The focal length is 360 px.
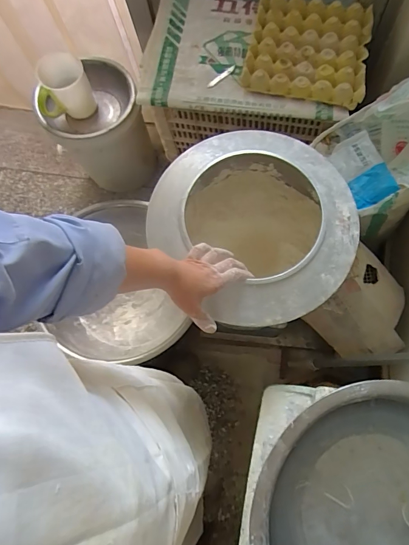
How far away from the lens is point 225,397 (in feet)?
4.073

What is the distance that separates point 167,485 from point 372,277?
67.6 centimetres

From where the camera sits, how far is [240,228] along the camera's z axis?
2.645 ft

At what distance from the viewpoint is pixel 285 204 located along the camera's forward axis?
78.4cm

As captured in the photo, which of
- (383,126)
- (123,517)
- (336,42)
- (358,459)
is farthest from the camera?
(336,42)

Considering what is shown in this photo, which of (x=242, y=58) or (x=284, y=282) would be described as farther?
(x=242, y=58)

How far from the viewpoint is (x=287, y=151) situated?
62.7 centimetres

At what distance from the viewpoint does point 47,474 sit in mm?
218

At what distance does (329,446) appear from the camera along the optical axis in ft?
1.673

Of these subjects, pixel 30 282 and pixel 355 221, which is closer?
pixel 30 282

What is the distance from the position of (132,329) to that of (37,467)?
114.5 centimetres

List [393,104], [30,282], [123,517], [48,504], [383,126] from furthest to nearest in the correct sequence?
[383,126]
[393,104]
[30,282]
[123,517]
[48,504]

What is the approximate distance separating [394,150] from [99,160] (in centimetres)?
89.1

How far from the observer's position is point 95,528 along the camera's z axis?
23.8 cm

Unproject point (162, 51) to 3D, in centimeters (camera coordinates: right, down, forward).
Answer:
(-9.3, -56.2, 92.2)

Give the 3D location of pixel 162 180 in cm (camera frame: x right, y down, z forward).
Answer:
(-6.6, -17.1, 67.0)

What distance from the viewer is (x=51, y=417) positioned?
0.244 m

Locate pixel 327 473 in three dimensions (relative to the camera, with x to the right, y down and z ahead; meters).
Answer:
(0.182, 0.285, 0.508)

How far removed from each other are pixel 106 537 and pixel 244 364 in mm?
1039

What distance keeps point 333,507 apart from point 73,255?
477 mm

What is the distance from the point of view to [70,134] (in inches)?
44.58

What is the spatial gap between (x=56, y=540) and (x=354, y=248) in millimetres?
536
